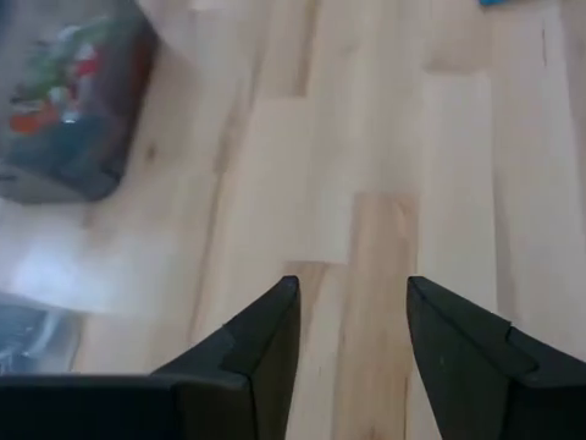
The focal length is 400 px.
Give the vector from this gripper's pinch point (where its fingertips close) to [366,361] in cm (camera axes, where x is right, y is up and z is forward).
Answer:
(2.5, -6.0, 11.3)

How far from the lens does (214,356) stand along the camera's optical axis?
0.209ft

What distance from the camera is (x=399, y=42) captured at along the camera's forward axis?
0.291 meters

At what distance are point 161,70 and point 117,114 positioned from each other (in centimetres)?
6.6

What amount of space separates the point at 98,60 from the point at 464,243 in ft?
0.951

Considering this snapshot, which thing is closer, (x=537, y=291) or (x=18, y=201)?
(x=537, y=291)

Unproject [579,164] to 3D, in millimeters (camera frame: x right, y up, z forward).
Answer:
(167, 33, 219)

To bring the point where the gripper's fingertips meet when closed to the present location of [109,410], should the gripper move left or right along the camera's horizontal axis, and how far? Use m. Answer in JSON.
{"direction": "left", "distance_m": 0.034}

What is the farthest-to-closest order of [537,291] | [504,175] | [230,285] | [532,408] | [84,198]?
[84,198] → [230,285] → [504,175] → [537,291] → [532,408]

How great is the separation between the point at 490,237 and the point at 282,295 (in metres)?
0.175

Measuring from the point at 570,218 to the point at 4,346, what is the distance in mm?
369

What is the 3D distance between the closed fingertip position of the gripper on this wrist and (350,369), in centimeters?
13.2

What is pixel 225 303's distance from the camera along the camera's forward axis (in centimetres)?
26.2

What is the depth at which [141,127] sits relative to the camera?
34.4 cm

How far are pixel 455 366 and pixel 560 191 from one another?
195 millimetres

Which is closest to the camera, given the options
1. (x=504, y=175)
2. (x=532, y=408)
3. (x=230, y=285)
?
(x=532, y=408)

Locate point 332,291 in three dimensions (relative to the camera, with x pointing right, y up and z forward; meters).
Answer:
(0.025, -0.044, 0.242)

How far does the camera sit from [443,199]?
23.8 centimetres

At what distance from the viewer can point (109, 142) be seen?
1.037 feet

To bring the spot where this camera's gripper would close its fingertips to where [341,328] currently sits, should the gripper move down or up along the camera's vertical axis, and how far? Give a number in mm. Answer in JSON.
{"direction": "down", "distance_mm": 44}

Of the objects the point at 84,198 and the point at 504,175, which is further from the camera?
the point at 84,198

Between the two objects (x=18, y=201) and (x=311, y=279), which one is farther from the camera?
(x=18, y=201)

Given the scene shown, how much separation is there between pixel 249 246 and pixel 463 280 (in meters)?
0.137

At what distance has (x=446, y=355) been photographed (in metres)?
0.077

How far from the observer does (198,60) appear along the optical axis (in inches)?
13.86

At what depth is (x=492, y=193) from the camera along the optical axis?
9.05 inches

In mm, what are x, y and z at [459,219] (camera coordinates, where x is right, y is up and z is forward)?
(100, 0, 231)
